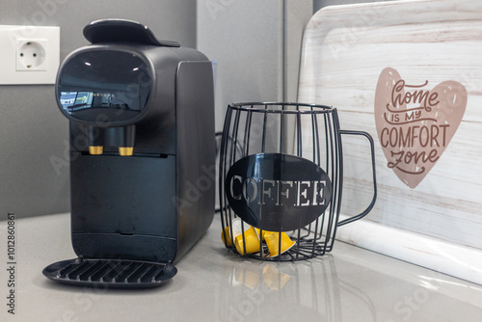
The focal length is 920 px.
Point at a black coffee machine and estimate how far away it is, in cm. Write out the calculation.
Pixel: (136, 154)
Endpoints: (130, 285), (140, 25)
Span in the image = √((140 - 130)² + (285 - 25)²) = 260 px
True span ≈ 27.1 cm
Distance = focal length × true span / span in the image = 920 × 27.1 / 260 = 95.9 cm
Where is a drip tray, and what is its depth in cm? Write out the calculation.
Pixel: (110, 273)
Endpoints: (42, 271), (174, 274)
Span in the image = √((174 - 42)² + (274 - 271)²) = 132 px
True span ≈ 13.4 cm
Distance = focal length × true span / span in the image = 920 × 13.4 / 132 = 93.4 cm
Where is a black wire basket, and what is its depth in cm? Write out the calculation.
Pixel: (282, 179)
Endpoints: (279, 260), (286, 104)
Span in the image = √((286 - 279)² + (260 - 104)²) = 156 px
True span ≈ 17.0 cm
Distance = focal length × true span / span in the image = 920 × 17.0 / 156 = 100.3 cm
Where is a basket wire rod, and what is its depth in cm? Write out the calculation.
Pixel: (223, 172)
Endpoints: (227, 108), (227, 246)
Span in the image = 246 - 108 = 138 px
True span ≈ 17.9 cm
Distance = focal length × true span / span in the image = 920 × 17.9 / 138 = 119.3 cm
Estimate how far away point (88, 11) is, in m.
1.176
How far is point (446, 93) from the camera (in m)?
0.973
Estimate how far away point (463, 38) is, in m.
0.960
